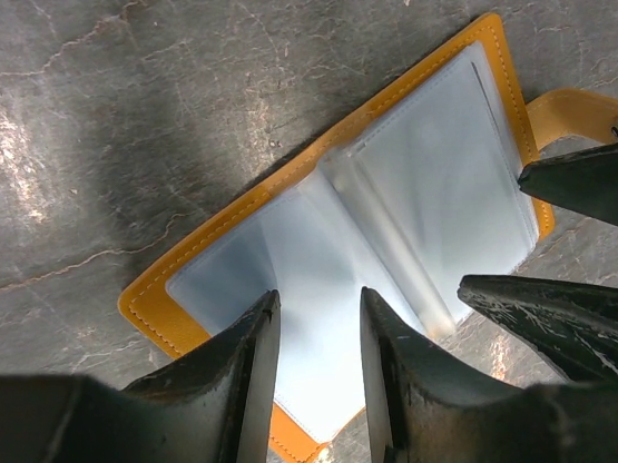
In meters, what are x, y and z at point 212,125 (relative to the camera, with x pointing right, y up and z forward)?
(-0.028, 0.031, 0.131)

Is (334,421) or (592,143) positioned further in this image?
(592,143)

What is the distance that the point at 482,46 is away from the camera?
6.00 inches

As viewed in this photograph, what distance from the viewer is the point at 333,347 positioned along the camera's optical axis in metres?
0.163

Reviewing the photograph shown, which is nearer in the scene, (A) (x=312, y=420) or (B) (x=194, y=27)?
(B) (x=194, y=27)

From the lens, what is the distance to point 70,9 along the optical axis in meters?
0.110

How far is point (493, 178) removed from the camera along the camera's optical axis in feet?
0.552

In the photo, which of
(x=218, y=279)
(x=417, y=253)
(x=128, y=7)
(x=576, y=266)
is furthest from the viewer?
(x=576, y=266)

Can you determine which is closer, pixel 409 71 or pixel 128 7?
pixel 128 7

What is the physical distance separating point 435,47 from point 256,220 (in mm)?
86

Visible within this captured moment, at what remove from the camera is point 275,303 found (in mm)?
135

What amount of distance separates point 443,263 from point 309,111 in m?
0.079

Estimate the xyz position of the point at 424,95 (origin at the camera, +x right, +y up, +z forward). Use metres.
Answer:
(0.039, 0.046, 0.146)

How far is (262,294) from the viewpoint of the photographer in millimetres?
146

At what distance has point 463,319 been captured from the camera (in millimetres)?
184

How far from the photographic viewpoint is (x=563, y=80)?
0.581ft

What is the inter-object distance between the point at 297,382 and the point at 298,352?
0.042 feet

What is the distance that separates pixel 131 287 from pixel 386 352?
0.270 feet

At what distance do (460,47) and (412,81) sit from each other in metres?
0.022

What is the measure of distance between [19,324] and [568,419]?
0.465 ft

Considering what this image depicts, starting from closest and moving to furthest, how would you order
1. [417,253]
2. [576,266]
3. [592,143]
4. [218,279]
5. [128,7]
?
1. [128,7]
2. [218,279]
3. [417,253]
4. [592,143]
5. [576,266]

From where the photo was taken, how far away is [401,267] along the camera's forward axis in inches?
6.37

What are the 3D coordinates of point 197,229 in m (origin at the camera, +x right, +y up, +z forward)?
(-0.035, 0.000, 0.138)
